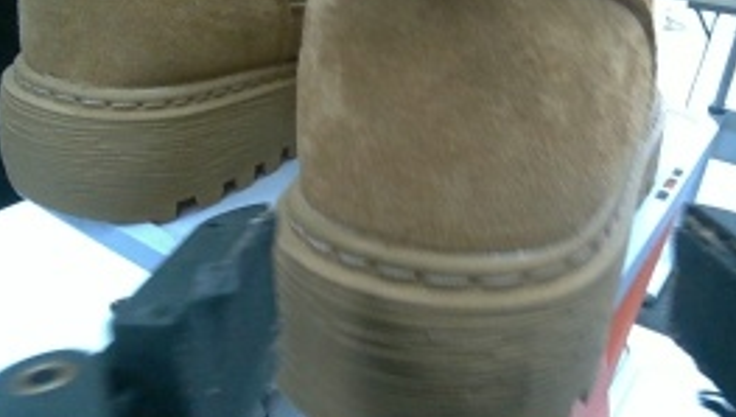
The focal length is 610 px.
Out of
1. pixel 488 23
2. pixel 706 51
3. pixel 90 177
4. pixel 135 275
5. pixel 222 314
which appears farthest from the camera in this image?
pixel 706 51

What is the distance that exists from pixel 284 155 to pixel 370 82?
0.505 ft

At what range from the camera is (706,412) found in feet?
1.15

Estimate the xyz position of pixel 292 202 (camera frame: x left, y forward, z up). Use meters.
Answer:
(0.015, 0.128, 0.001)

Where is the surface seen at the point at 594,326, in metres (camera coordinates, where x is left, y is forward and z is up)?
(-0.049, 0.127, -0.025)

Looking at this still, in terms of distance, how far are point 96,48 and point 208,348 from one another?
151 mm

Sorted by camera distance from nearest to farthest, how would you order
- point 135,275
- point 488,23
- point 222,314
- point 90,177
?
point 222,314 < point 488,23 < point 90,177 < point 135,275

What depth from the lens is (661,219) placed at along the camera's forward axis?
22.2 cm

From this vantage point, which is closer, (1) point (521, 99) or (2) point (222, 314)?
(2) point (222, 314)

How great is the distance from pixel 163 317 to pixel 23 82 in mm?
172

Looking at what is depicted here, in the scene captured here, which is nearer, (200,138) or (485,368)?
(485,368)

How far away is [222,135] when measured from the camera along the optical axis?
0.729 feet

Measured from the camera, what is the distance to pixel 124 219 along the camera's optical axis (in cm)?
21.5

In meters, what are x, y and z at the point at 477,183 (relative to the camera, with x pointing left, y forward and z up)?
(-0.020, 0.111, 0.005)

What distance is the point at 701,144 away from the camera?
0.28m

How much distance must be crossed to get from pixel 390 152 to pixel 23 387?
69 mm

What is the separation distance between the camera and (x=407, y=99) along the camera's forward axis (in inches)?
4.37

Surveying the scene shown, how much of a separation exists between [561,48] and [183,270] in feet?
0.24

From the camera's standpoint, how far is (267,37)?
22.3 centimetres

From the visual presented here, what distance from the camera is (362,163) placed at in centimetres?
11.8

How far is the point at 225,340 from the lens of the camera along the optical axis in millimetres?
81

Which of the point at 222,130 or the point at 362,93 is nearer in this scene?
the point at 362,93

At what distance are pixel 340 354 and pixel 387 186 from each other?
3.7 cm
